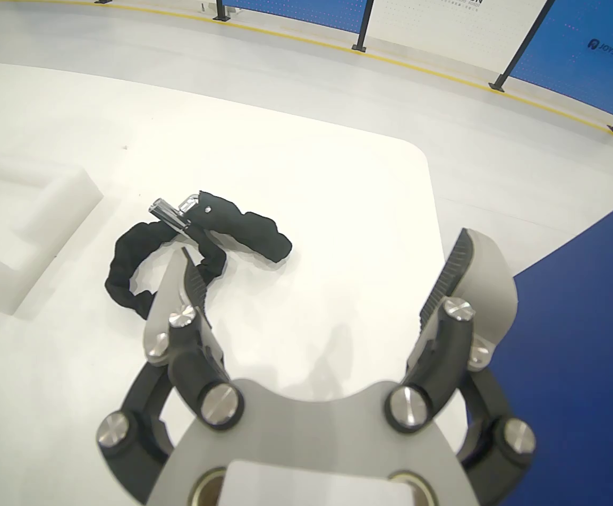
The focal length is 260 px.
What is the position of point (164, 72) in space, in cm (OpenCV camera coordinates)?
(-109.6, -139.4, 180.4)

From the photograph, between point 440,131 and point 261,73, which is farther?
point 261,73

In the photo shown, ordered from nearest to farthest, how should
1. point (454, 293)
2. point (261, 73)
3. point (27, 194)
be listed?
point (454, 293) → point (27, 194) → point (261, 73)

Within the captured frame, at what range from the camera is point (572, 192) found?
5.217 ft

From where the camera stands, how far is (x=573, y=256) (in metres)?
0.36

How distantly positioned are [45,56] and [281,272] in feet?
10.09

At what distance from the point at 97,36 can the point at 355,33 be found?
8.274 ft

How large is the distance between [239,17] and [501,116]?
2.87 m

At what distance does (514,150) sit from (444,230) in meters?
1.20

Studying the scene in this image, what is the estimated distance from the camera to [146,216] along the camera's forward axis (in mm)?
303

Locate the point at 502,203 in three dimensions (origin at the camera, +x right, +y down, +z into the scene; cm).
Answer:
(112.9, -28.0, 142.2)

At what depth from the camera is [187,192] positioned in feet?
1.08

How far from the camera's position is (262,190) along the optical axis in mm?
350

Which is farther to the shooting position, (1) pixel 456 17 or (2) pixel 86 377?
(1) pixel 456 17

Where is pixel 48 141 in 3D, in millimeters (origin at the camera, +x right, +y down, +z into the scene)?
(-389, -166, 345)

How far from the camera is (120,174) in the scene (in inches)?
13.03

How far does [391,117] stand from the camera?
5.931ft

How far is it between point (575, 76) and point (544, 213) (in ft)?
6.96

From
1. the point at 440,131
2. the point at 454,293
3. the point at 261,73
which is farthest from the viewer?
the point at 261,73

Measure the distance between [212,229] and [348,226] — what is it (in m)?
0.17

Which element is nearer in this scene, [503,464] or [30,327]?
[503,464]

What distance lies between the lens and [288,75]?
2009 millimetres

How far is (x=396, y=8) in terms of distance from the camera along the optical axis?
7.183ft
